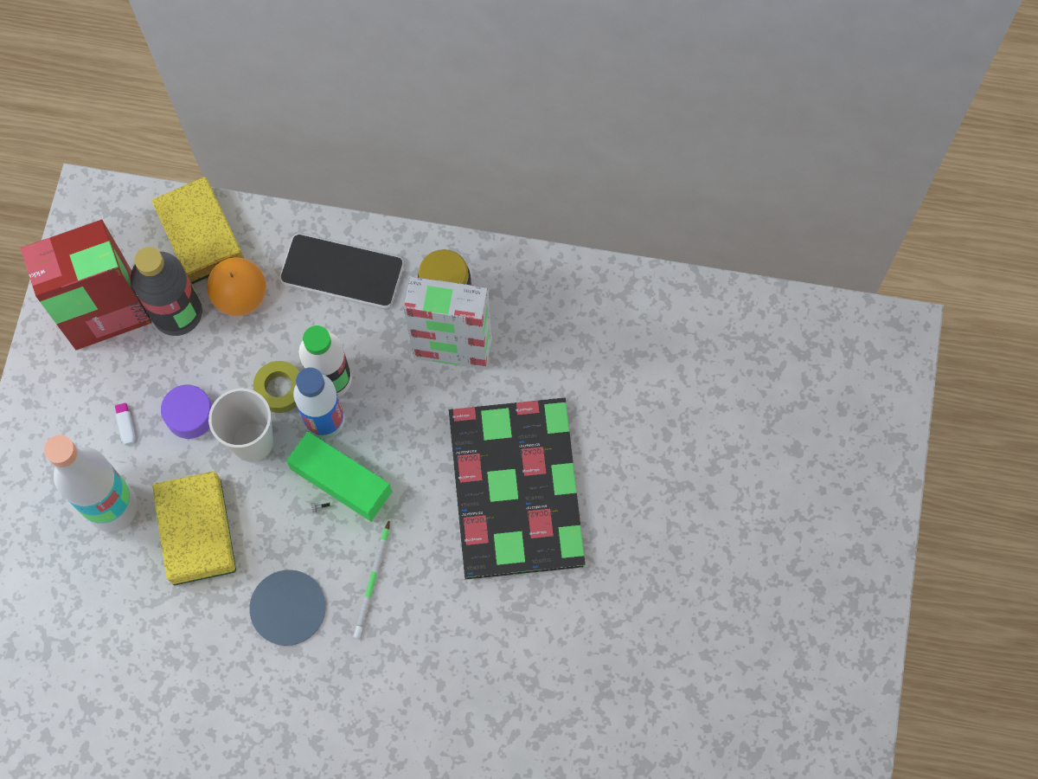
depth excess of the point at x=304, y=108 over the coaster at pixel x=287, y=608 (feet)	1.9
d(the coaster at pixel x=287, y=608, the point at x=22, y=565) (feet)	1.0
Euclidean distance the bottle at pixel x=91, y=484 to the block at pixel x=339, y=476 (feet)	0.9
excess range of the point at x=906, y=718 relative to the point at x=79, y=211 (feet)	1.8
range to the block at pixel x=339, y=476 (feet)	6.4
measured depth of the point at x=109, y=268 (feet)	6.2
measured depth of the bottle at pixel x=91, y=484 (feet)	6.0
